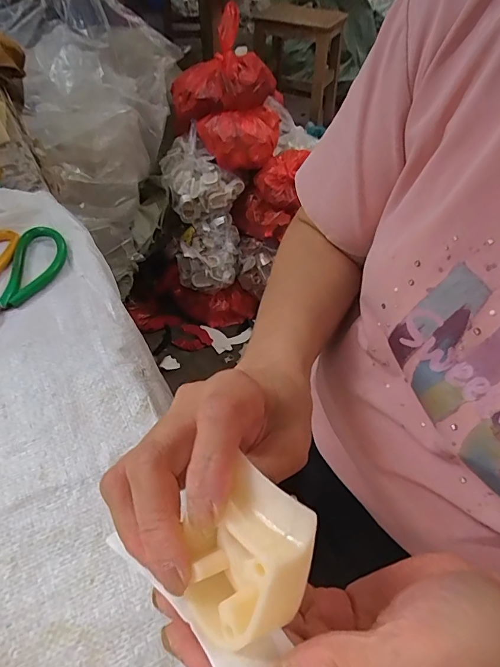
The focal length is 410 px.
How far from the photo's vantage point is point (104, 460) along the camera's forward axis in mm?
289

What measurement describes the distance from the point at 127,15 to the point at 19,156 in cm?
81.4

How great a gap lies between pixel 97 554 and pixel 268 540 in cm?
17.0

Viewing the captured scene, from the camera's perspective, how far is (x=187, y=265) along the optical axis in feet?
3.81

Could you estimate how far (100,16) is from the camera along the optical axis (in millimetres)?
1023

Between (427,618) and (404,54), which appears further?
(404,54)

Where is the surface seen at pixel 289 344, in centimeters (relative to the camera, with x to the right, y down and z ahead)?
(2.5, 0.7, 26.0)

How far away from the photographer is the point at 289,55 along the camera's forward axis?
7.811 feet

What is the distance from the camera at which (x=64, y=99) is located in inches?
36.52

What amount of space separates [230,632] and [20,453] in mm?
221

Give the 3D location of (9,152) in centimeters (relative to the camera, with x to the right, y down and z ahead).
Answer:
(-31.4, -23.6, 53.8)

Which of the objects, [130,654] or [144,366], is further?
[144,366]

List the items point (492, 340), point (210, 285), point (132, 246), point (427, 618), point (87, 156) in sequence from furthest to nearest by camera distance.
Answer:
point (210, 285)
point (132, 246)
point (87, 156)
point (492, 340)
point (427, 618)

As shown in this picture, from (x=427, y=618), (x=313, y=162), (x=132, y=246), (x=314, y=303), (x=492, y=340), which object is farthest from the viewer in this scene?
(x=132, y=246)

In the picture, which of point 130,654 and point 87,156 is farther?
point 87,156

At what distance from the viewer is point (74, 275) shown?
1.305ft

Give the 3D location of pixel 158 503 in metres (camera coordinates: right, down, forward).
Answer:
(-0.035, 0.064, 0.155)

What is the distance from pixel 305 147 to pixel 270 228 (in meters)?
0.28

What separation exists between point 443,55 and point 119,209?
0.93 m

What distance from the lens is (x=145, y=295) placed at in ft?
4.09

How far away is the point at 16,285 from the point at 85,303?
0.07m

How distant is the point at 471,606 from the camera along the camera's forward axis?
139mm

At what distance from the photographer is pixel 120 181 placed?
1.01m
